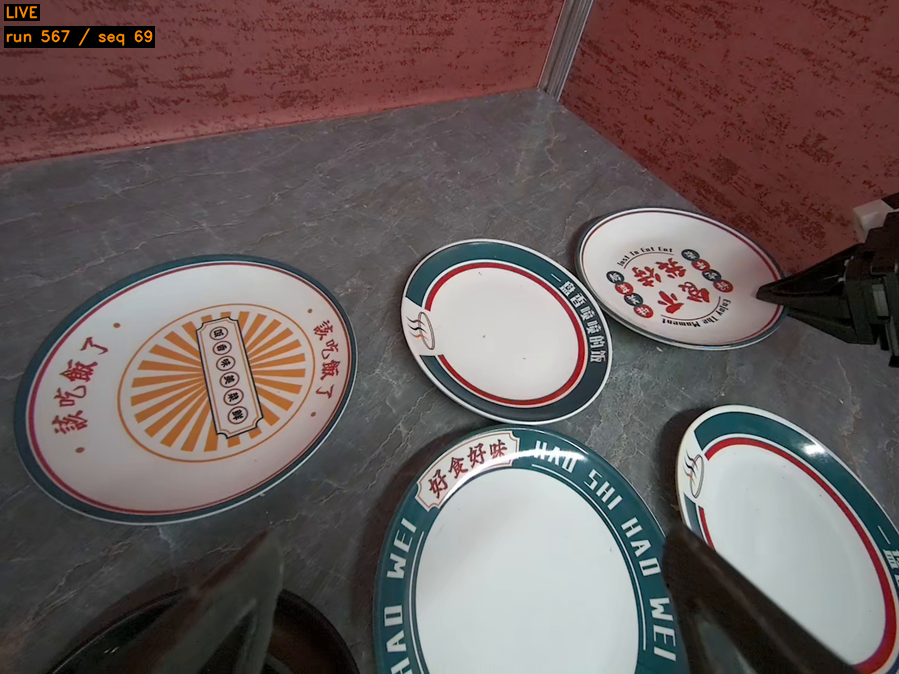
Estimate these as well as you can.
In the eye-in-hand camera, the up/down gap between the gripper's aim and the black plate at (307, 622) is 11.4 centimeters down.
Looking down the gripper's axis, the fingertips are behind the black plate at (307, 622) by 4.6 centimeters.
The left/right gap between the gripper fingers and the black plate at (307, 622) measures 7.8 centimeters to the left.
